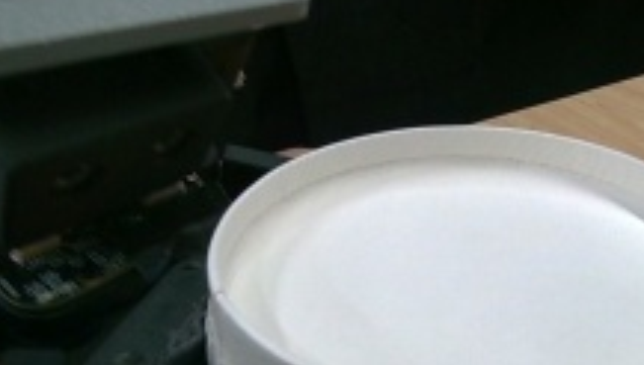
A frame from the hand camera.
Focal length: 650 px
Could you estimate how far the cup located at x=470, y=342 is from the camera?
About 6.3cm.

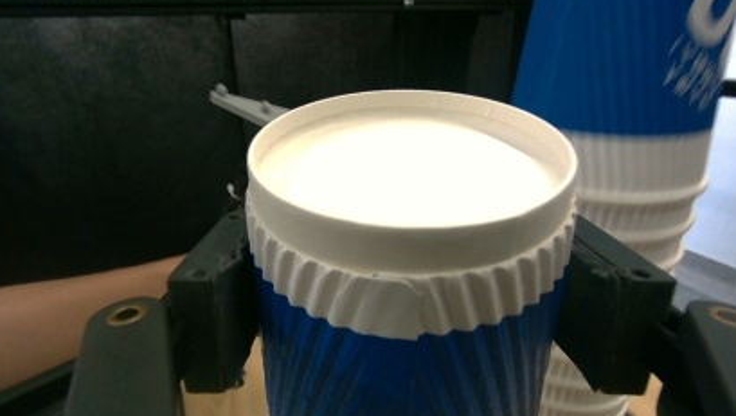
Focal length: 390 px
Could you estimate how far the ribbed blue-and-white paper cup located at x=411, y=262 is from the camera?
About 5.6cm.

